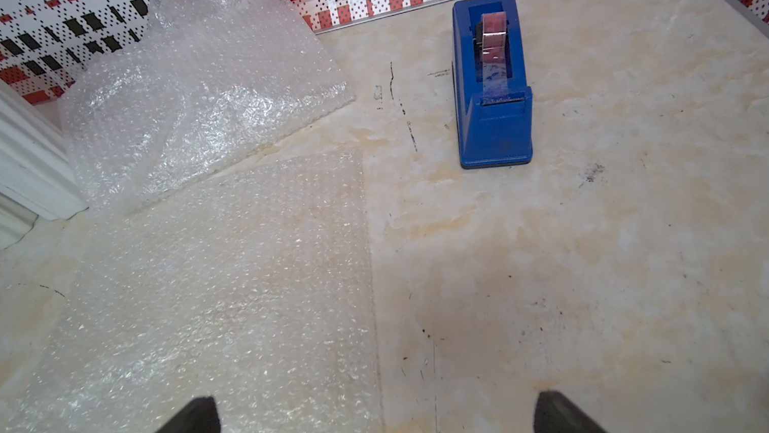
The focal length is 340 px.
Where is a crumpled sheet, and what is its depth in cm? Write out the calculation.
Location: (198, 89)
Edge pixels: (62, 121), (290, 1)
Size in pixels = sqrt((290 - 62)**2 + (121 - 1)**2) = 258 px
Real size ~ 29.5 cm
Depth = focal length * real size / size in pixels = 340 * 29.5 / 258 = 38.9 cm
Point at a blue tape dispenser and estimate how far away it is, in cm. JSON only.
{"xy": [494, 84], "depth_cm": 28.7}
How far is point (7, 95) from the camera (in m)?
0.318
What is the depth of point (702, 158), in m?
0.282
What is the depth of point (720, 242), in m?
0.246
